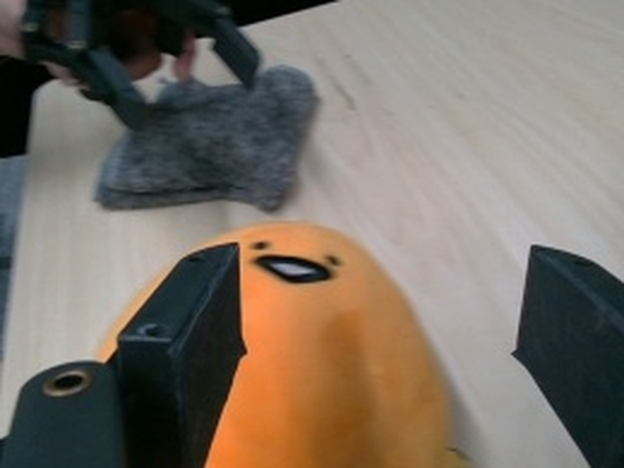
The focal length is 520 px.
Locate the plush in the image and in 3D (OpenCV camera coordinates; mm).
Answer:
(315, 387), at (1, 45, 153)

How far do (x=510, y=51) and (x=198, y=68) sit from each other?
0.934ft

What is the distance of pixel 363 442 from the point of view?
153 millimetres

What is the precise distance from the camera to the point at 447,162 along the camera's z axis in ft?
1.177

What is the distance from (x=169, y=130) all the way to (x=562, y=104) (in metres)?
0.286

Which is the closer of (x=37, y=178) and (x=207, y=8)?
(x=207, y=8)

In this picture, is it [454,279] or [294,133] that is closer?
[454,279]

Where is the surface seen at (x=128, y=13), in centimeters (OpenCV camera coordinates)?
(-11.4, -13.8, 33.1)

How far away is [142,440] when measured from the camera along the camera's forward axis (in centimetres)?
7.1

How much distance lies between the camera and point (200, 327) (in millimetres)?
76

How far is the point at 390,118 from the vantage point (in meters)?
0.403

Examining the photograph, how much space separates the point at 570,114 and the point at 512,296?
0.176 meters

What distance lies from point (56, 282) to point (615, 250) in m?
0.337

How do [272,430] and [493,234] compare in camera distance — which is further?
[493,234]

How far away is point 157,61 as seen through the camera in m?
0.359

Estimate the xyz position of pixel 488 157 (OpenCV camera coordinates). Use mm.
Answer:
(122, -53, 355)

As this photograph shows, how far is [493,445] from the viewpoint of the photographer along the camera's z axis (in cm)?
22.4

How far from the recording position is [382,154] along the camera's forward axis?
0.373 meters
